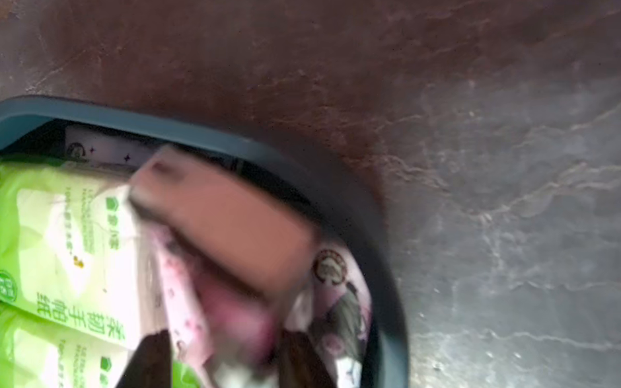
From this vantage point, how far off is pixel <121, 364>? ~15.1 centimetres.
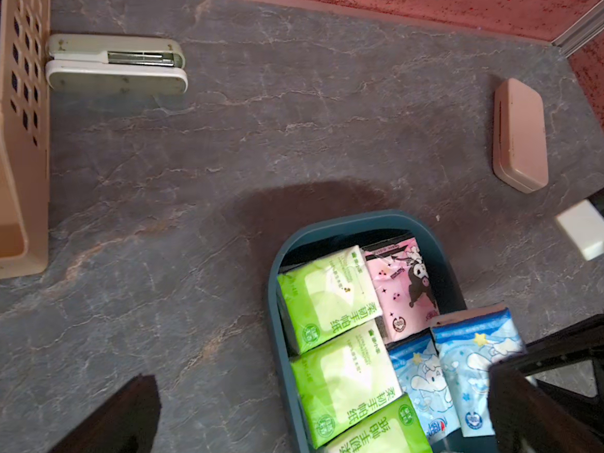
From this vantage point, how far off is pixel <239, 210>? ~32.2 centimetres.
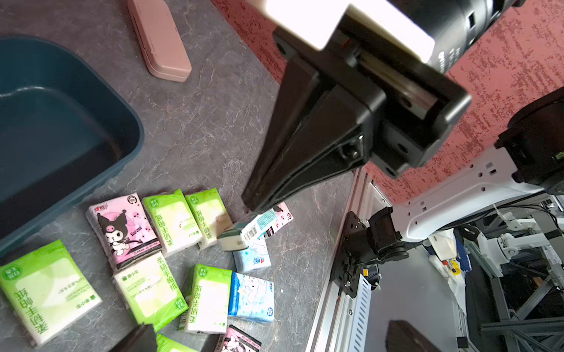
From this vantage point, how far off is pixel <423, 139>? ~12.0 centimetres.
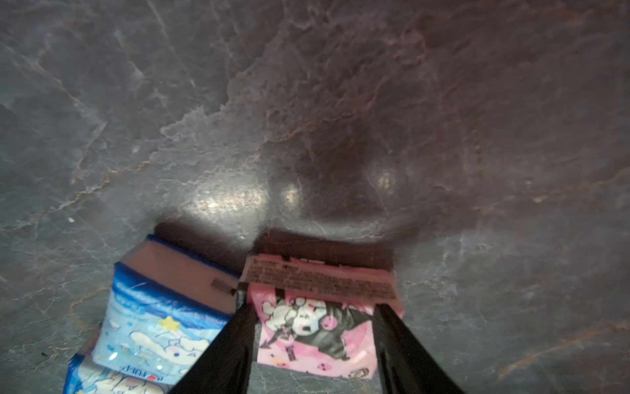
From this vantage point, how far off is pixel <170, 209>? ~10.1 centimetres.
